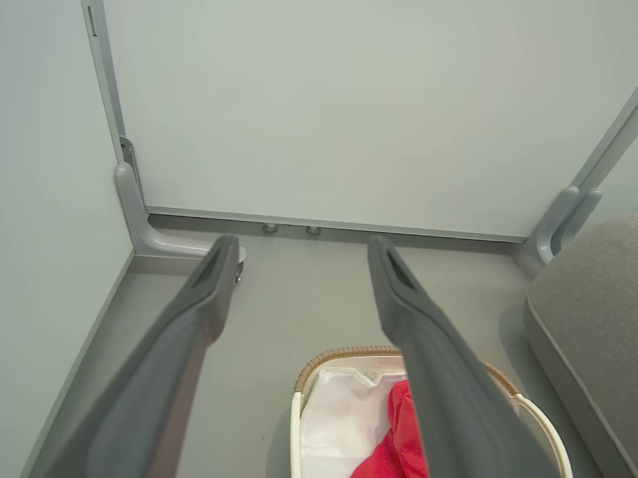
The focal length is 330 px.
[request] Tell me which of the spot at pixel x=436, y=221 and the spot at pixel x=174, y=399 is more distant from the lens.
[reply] the spot at pixel x=436, y=221
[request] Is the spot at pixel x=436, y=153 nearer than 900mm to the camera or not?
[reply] yes
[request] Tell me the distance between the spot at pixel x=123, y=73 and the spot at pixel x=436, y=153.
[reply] 600mm
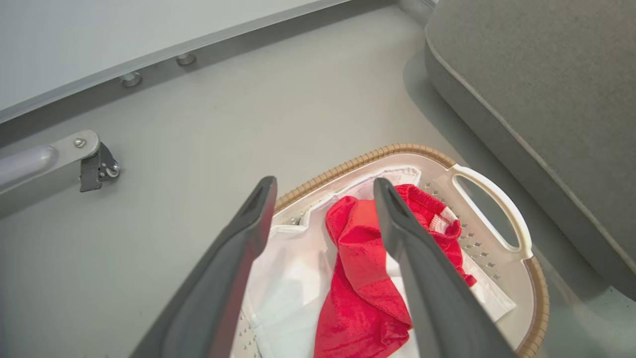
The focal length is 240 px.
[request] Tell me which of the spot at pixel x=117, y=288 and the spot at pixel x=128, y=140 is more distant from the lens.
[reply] the spot at pixel x=128, y=140
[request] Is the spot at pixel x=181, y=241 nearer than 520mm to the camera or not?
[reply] yes
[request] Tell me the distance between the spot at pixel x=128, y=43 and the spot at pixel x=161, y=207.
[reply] 268mm
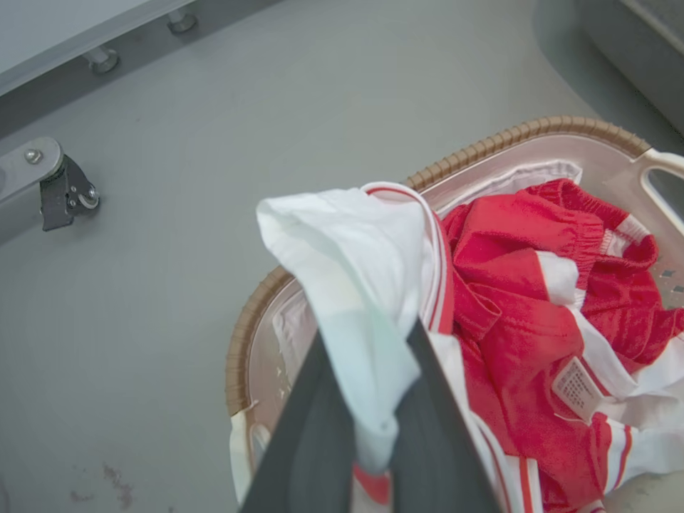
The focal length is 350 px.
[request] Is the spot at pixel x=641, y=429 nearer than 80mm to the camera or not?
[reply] no
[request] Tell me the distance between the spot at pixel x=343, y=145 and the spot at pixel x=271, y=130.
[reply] 88mm
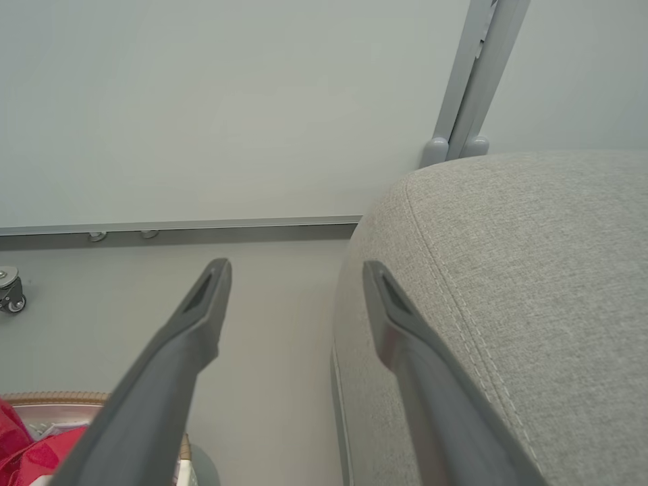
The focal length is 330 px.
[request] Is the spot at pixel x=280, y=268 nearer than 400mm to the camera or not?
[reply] no
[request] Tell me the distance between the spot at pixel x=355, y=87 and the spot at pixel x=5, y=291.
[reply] 667mm
